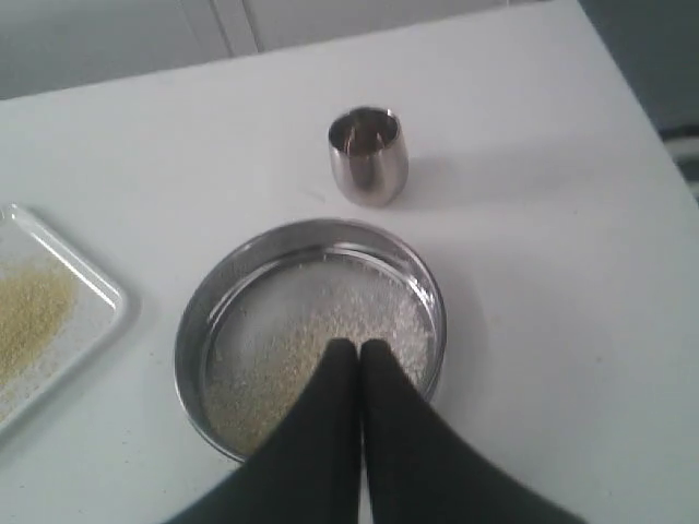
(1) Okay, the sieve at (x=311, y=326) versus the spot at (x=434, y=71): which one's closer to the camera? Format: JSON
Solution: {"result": "sieve at (x=311, y=326)"}
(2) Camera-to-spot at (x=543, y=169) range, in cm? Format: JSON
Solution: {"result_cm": 53.5}
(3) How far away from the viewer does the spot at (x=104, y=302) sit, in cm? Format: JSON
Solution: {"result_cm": 50.6}
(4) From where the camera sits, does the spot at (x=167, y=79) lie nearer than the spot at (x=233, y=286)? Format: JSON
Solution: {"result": false}
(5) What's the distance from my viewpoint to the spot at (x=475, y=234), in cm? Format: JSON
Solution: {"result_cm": 49.8}
